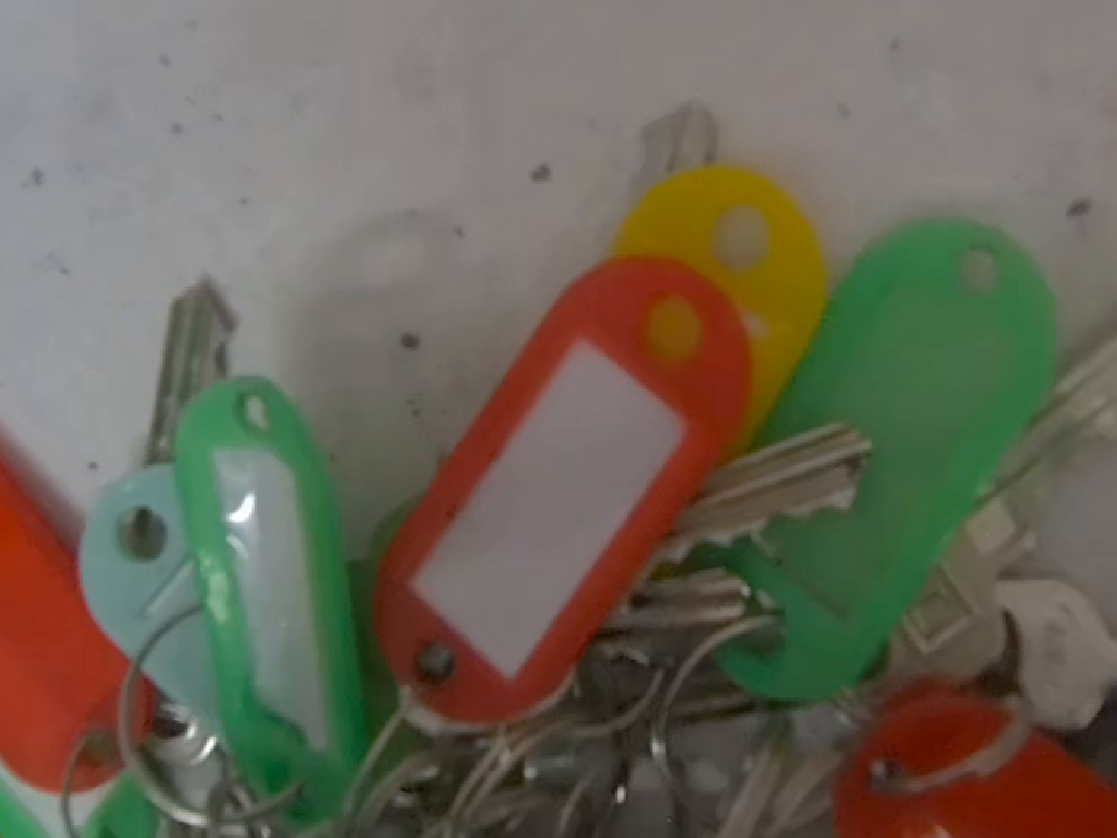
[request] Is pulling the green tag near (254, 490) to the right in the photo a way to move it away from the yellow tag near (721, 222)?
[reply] No
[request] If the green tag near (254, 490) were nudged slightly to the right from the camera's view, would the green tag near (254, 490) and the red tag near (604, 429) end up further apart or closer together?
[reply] Closer together
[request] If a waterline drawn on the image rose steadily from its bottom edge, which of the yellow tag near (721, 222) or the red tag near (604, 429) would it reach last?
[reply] The yellow tag
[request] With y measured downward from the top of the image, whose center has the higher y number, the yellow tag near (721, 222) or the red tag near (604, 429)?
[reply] The red tag
